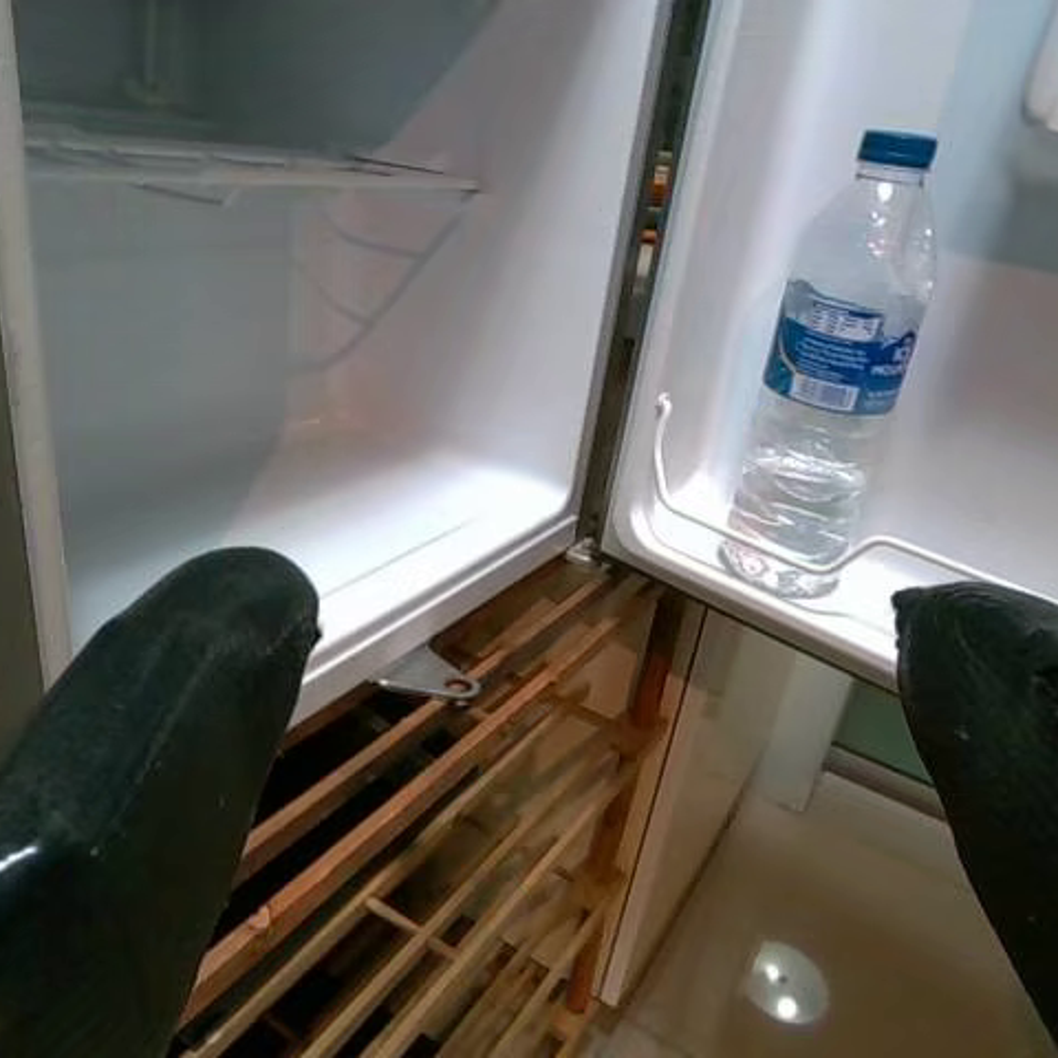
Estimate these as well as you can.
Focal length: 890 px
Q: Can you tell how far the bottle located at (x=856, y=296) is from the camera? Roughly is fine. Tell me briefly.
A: Relative to the camera, the bottle located at (x=856, y=296) sits at a depth of 38 cm.
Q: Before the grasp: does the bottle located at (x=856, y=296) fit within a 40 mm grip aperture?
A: Nope.
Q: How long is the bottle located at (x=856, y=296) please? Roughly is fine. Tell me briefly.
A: Physically, the bottle located at (x=856, y=296) is about 19 cm in length.
